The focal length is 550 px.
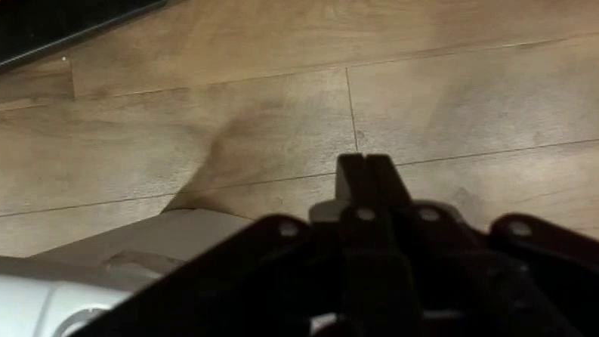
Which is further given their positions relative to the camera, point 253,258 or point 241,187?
point 241,187

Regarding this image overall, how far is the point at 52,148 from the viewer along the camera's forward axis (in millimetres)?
795

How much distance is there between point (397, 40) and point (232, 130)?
27.7cm

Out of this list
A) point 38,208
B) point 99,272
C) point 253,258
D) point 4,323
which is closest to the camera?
point 253,258

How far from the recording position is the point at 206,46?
2.629 ft

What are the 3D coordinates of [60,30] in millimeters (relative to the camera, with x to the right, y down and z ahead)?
(-314, -181, 703)

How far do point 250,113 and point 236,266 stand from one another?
28.03 inches

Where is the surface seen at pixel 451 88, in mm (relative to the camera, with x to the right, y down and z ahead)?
(222, -118, 823)

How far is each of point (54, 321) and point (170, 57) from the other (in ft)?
2.040

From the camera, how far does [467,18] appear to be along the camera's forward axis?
0.818 meters

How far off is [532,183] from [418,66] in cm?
23.8

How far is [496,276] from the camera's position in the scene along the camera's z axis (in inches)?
3.96

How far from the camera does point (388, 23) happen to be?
814 millimetres

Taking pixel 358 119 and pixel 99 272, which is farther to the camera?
pixel 358 119

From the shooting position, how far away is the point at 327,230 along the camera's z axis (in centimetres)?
13.1

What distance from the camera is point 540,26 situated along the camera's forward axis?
2.700ft

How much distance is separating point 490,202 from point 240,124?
0.385m

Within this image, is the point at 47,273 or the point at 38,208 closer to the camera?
the point at 47,273

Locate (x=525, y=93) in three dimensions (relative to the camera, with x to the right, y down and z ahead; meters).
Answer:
(0.330, -0.111, 0.828)

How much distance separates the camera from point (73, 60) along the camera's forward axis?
0.791 meters

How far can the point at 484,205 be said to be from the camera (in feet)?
2.739

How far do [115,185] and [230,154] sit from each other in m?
0.174

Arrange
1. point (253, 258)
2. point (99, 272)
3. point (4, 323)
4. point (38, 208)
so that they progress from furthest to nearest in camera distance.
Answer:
point (38, 208)
point (99, 272)
point (4, 323)
point (253, 258)
